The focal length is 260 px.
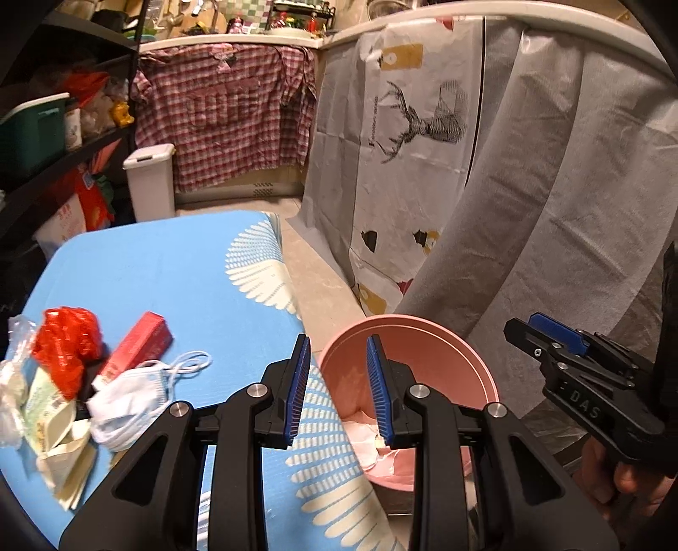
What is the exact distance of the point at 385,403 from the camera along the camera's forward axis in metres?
0.075

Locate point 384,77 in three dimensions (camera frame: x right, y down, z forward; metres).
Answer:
(0.096, -0.425, 0.433)

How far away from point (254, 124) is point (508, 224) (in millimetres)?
1072

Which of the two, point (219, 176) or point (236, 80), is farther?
point (219, 176)

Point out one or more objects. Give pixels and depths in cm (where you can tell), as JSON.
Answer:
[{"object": "pale blue face mask", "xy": [127, 403]}, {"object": "red carton", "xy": [140, 348], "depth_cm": 18.5}, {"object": "crumpled red plastic bag", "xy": [66, 348]}]

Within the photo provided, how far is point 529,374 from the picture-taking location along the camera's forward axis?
0.290 metres

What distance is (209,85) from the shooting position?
2.507 feet

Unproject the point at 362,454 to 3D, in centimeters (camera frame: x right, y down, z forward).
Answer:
(4.3, 32.7, 39.6)

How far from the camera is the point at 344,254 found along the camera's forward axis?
2.766 feet

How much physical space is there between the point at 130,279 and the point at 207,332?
0.168 meters

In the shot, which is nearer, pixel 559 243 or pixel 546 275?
pixel 559 243

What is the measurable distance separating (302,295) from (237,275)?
0.464m

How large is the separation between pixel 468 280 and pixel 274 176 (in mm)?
1120

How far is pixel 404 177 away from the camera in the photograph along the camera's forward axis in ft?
1.650

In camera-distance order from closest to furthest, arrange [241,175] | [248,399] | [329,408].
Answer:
1. [248,399]
2. [329,408]
3. [241,175]

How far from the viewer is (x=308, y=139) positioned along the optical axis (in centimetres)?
105.8

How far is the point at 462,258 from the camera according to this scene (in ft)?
1.230

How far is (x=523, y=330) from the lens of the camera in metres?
0.148
